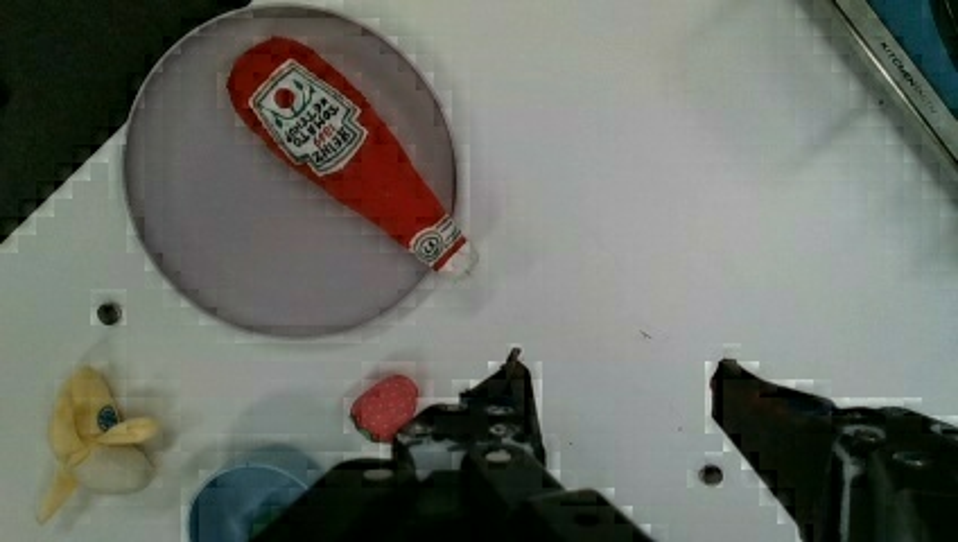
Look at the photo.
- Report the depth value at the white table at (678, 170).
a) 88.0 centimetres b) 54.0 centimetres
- b
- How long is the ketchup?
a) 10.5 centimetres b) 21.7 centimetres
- b
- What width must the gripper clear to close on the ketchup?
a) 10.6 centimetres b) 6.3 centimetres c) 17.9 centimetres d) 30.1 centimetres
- b
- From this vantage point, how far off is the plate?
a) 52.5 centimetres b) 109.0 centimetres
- a
